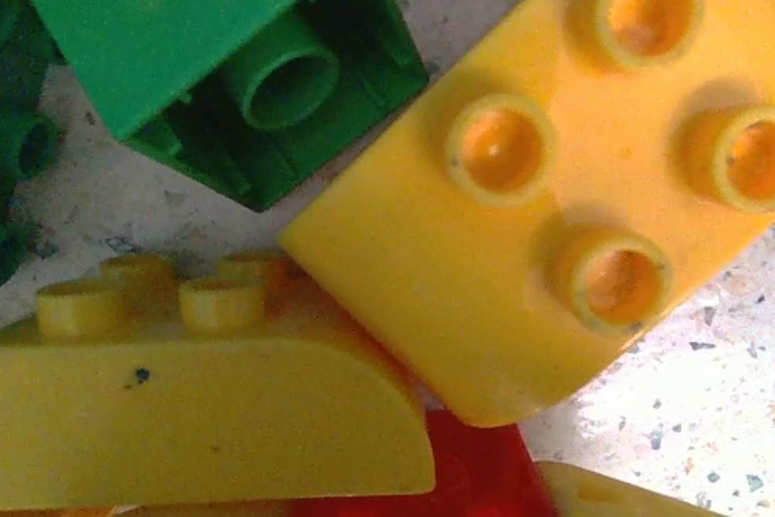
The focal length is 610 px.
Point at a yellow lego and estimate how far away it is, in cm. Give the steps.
Location: (680, 83)
Opposite edges: (487, 34), (713, 274)
Size in pixels = √((713 − 487)² + (274 − 34)²) = 330 px
Physical size ≈ 3.1 cm
Distance = focal length × physical size ÷ size in pixels = 610 × 3.1 ÷ 330 = 5.7 cm
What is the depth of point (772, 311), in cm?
10.0
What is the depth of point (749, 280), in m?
0.099
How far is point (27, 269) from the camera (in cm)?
9.1
